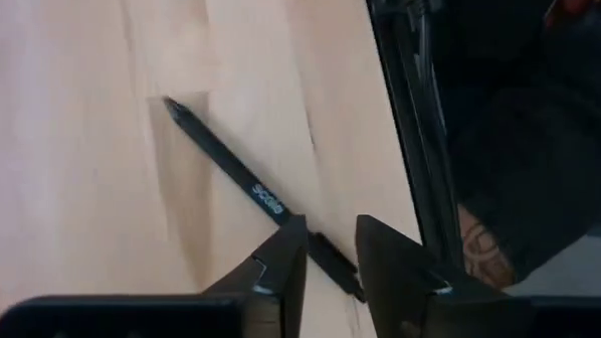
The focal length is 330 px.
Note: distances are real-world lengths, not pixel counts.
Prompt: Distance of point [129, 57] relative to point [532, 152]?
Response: 42.5 centimetres

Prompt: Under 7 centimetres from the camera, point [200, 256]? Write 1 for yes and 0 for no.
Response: 0

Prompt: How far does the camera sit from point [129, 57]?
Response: 17.9 centimetres

